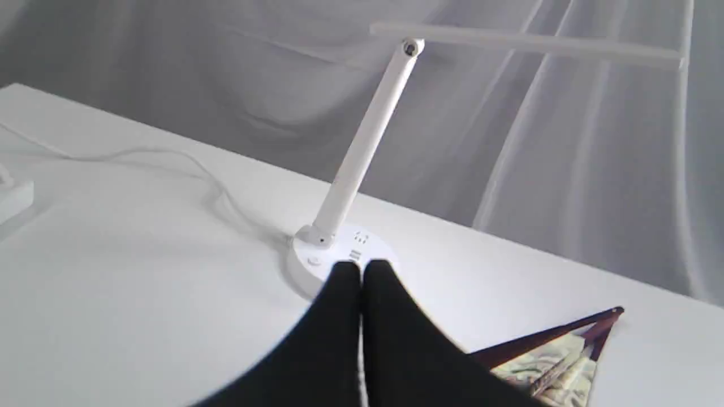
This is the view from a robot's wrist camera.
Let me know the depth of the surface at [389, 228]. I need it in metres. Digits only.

0.797

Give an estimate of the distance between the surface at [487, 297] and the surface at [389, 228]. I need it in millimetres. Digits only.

177

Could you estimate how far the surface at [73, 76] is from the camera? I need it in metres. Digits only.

1.670

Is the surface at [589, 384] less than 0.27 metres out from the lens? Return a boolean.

false

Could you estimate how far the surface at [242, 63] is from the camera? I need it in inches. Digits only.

63.0

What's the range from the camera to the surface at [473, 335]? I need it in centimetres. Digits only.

63.6

